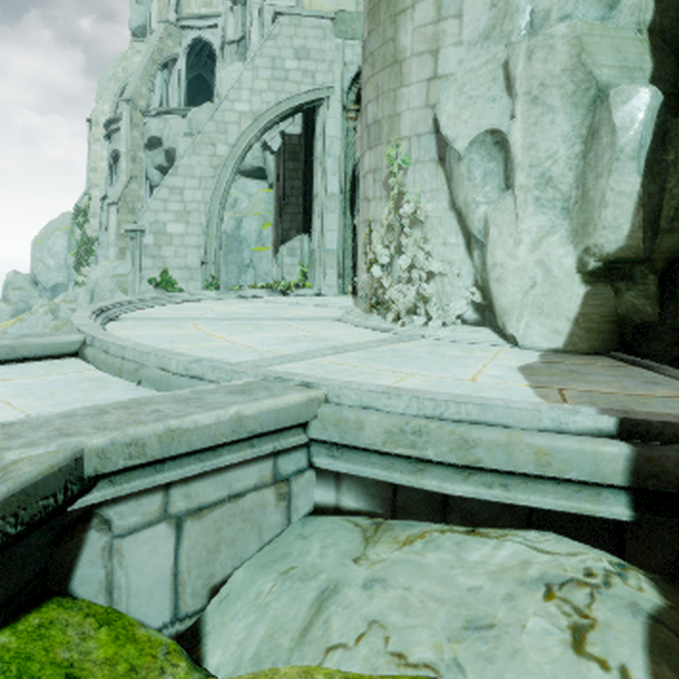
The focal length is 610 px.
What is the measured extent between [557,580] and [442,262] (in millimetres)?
5543

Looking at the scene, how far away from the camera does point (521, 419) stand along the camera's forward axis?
3.86 metres

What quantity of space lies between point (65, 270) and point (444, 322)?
4668 cm

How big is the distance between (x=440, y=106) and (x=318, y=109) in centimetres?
882

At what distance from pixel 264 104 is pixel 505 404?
13.7 m

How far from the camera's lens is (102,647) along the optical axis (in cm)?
288

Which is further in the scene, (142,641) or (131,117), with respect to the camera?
(131,117)

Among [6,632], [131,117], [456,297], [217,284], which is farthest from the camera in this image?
[131,117]

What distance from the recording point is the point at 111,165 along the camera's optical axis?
133ft

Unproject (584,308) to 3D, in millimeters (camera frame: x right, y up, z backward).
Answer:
(2761, 409, -7201)

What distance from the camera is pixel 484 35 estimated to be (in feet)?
25.3

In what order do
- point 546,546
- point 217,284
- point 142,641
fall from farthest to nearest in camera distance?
1. point 217,284
2. point 546,546
3. point 142,641

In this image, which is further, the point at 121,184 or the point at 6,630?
the point at 121,184

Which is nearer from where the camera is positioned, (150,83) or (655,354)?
(655,354)

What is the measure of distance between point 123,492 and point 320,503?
1599mm

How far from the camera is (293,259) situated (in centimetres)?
2019

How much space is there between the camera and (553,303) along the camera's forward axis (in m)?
7.35

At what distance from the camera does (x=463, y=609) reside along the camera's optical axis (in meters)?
3.20

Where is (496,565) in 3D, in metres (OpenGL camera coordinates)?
(0.81, -1.16, -3.52)

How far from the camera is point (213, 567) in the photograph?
12.7ft

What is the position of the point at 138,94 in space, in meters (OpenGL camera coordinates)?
(-12.80, 15.62, -36.23)

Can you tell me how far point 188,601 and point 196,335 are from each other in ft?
15.0

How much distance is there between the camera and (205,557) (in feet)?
12.5
